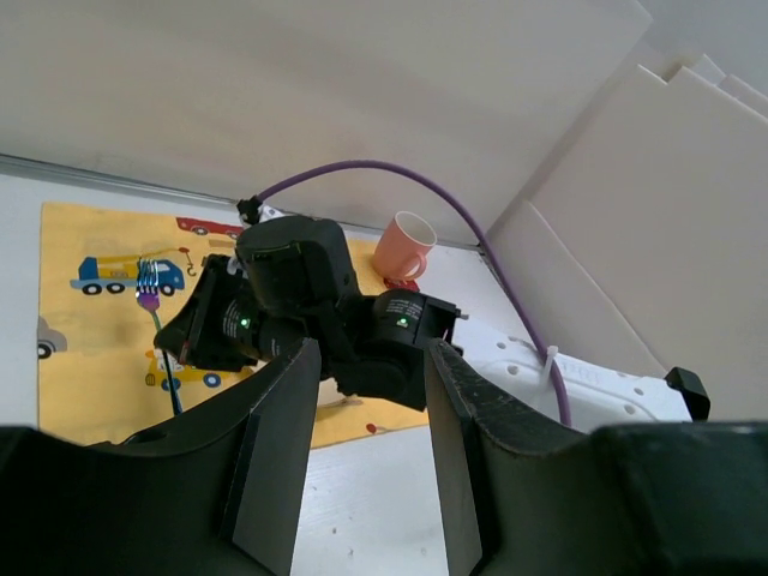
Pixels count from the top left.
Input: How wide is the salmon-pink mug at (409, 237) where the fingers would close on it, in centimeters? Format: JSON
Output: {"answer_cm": 8.1}
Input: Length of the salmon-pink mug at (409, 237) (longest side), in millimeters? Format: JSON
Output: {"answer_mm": 117}
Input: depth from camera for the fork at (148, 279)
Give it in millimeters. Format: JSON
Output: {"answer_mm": 558}
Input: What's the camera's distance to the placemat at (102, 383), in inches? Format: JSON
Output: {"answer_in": 17.8}
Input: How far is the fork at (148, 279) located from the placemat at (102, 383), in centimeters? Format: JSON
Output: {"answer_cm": 14.9}
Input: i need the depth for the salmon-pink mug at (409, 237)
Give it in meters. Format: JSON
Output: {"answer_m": 0.752}
